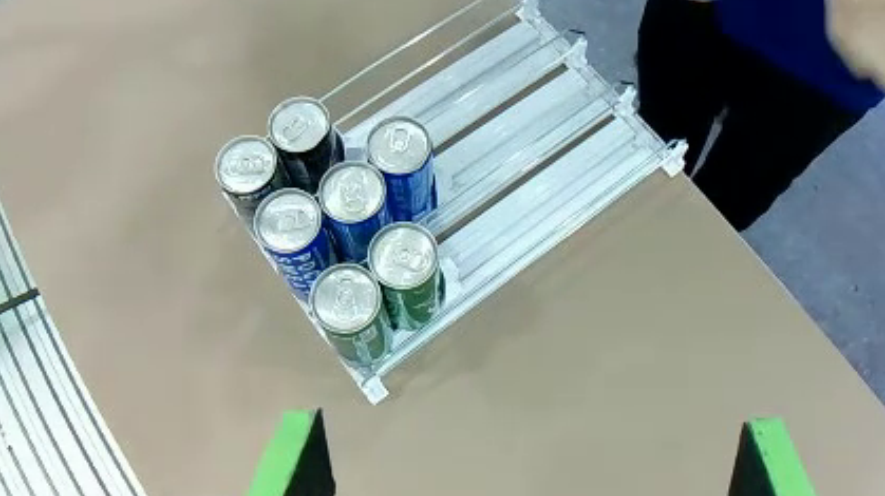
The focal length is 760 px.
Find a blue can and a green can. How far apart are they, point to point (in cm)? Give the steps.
Blue can: at (353, 191), depth ≈ 56.2 cm
Green can: at (404, 254), depth ≈ 54.8 cm
Difference across the image ≈ 6.2 cm
Depth difference = 56.2 - 54.8 = 1.4 cm
Straight-line distance = √(difference across the image² + depth difference²) = √(6.2² + 1.4²) = 6.4 cm
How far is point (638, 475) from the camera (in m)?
0.64
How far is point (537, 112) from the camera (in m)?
0.75
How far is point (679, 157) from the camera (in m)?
0.73
